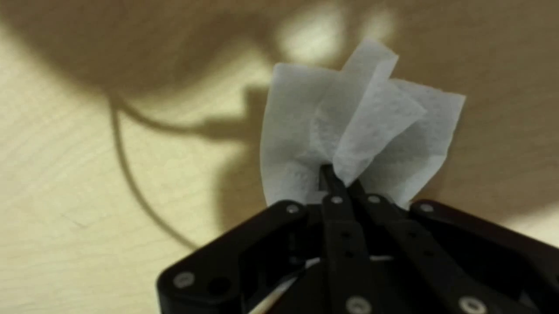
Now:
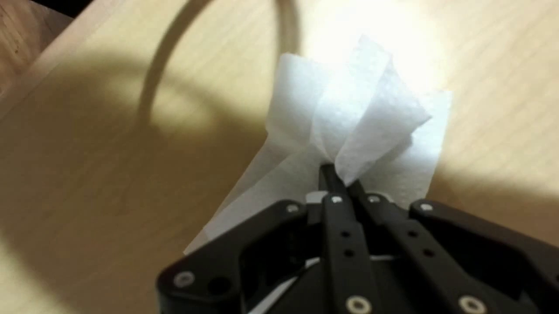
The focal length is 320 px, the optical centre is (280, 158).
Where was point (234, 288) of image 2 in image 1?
on the gripper
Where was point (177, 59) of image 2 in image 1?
out of view
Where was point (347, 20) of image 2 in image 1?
out of view
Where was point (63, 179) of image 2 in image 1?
out of view
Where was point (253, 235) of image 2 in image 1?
on the gripper
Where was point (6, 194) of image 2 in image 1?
out of view
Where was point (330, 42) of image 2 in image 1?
out of view
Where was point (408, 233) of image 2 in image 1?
on the gripper
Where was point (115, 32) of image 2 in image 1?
out of view
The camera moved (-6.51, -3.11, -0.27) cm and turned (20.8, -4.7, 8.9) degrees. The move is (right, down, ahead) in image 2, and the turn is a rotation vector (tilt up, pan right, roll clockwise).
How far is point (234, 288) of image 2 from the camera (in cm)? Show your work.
Same point in image 1: it moves with the camera, so can't triangulate
Depth by eye ≈ 8.6 cm
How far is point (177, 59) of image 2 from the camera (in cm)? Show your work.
Same point in image 1: out of view, so can't triangulate
Depth by eye ≈ 19.6 cm
